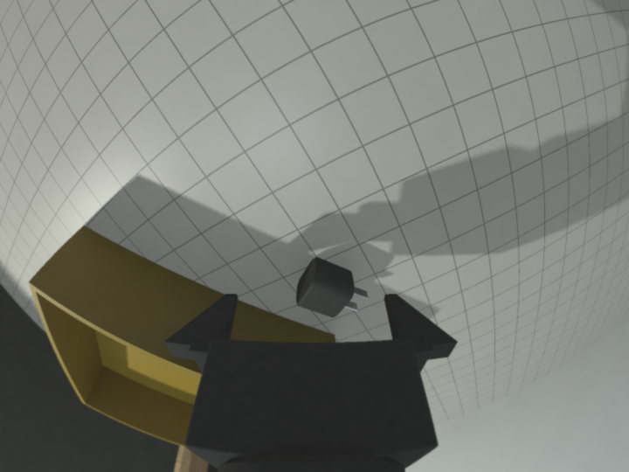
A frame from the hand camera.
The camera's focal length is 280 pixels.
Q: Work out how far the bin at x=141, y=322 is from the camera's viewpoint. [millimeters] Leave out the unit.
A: 140
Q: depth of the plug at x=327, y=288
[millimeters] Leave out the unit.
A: 157
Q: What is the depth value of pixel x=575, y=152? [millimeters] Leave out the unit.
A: 130
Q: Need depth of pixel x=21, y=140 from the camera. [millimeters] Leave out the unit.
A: 120
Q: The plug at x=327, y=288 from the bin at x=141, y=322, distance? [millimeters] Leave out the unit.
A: 115
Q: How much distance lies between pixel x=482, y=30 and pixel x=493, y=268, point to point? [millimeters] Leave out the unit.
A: 165
